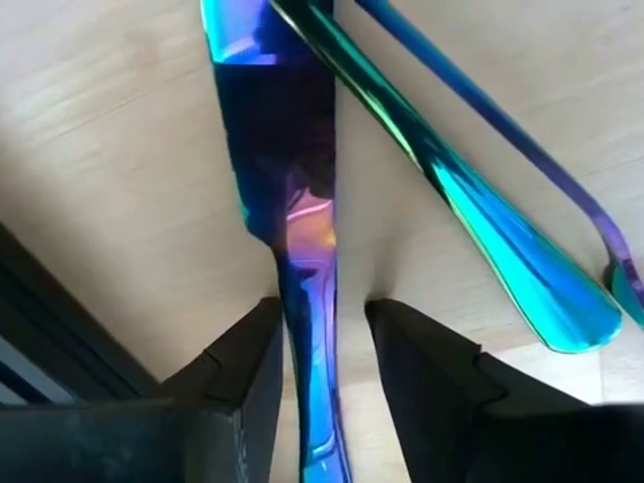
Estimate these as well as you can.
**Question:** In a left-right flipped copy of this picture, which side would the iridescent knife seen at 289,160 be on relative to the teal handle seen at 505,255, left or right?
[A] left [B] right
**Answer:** B

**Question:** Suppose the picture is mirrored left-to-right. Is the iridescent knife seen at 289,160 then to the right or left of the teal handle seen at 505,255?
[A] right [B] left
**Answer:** A

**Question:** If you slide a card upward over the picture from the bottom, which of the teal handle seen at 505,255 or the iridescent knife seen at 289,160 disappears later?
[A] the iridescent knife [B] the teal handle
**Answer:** A

